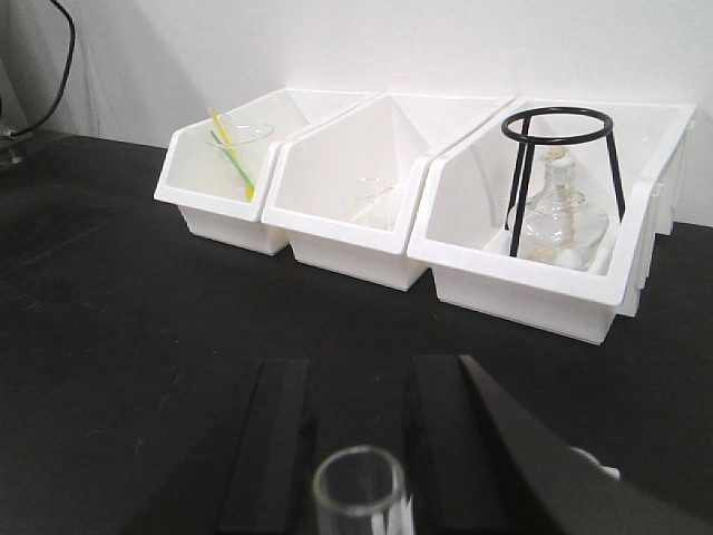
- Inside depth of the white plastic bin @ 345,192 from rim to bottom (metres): 0.104
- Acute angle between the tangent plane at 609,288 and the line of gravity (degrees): 40
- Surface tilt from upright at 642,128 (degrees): 22
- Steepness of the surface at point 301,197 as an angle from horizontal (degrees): 80
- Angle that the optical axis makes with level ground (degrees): 31
